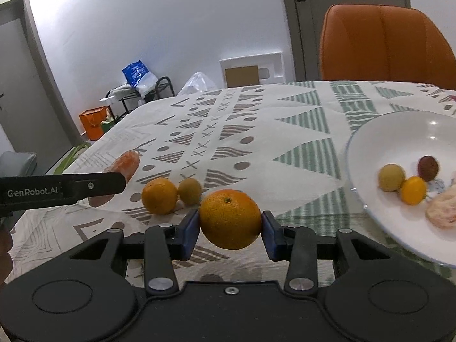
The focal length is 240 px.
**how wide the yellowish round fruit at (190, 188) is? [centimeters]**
~2.4 cm

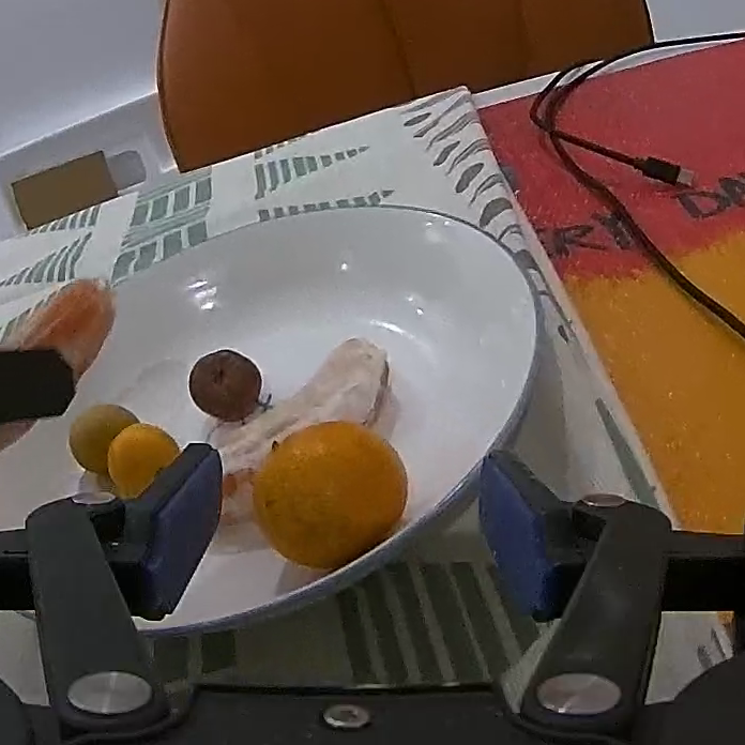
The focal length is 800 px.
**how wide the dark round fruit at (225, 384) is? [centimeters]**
~2.5 cm

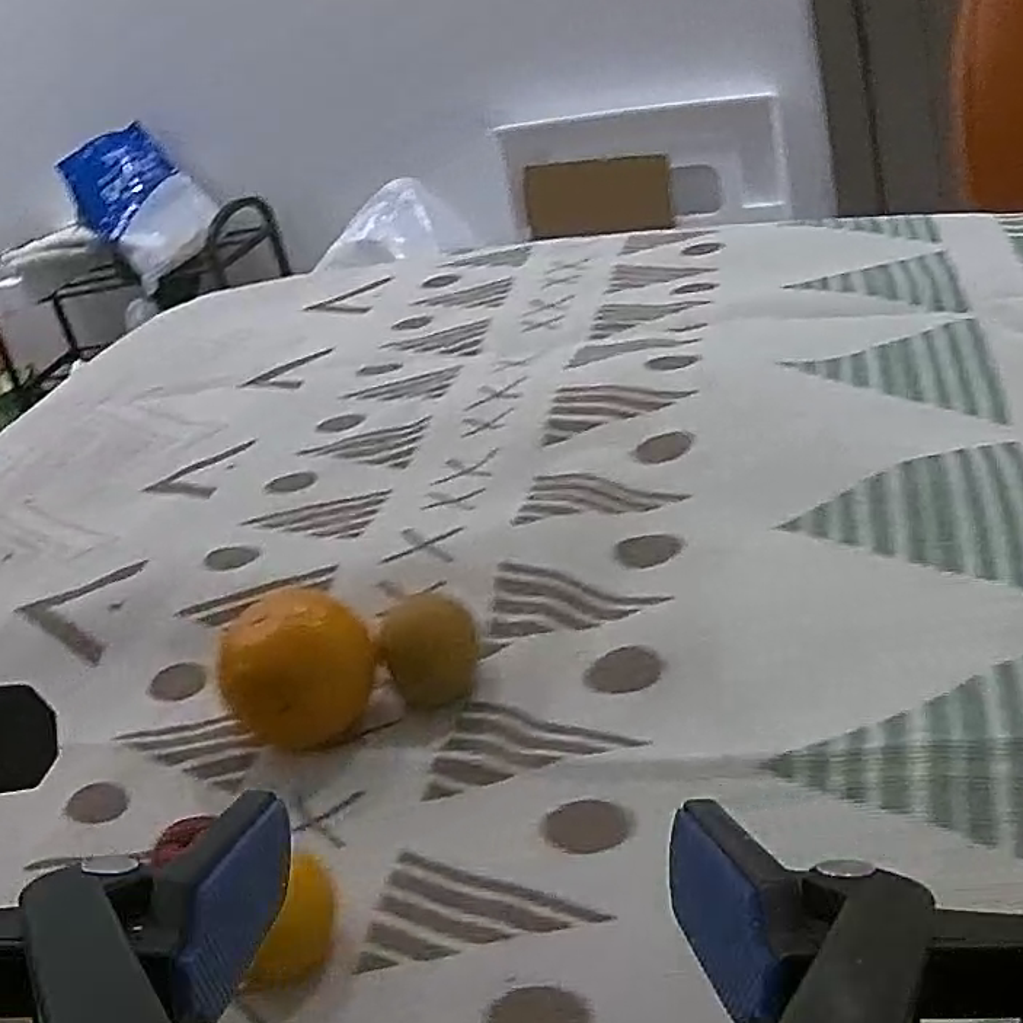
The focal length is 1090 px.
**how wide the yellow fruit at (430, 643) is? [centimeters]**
~2.4 cm

